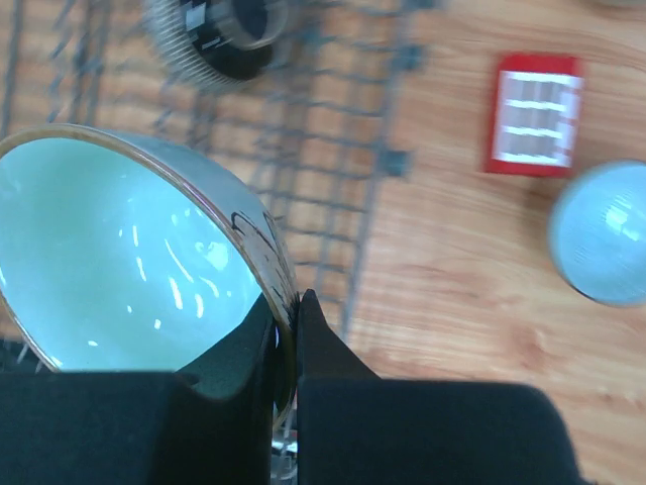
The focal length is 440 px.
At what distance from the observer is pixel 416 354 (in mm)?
422

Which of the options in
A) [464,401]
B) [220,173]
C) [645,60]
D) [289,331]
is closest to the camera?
[464,401]

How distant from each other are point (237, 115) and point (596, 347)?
400 millimetres

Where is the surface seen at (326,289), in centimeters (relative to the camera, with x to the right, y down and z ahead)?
(0.3, 4.5, 41.6)

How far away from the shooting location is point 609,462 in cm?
42.7

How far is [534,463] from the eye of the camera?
30 millimetres

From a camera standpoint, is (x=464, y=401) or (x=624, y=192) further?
(x=624, y=192)

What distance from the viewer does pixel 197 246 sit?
0.17m

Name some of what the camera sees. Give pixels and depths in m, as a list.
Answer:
- mint bowl (116, 253): 0.167 m

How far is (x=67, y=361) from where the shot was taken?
15.9 cm

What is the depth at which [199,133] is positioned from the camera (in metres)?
0.40

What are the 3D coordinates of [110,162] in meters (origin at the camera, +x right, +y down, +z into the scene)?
(-0.073, -0.027, 0.145)

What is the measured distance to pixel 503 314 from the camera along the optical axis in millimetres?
415

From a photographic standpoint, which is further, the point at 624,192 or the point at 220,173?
the point at 624,192

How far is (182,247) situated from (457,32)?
13.33 inches

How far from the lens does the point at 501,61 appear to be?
0.36 meters

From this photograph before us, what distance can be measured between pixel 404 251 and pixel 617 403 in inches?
9.87

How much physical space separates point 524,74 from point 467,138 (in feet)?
0.22
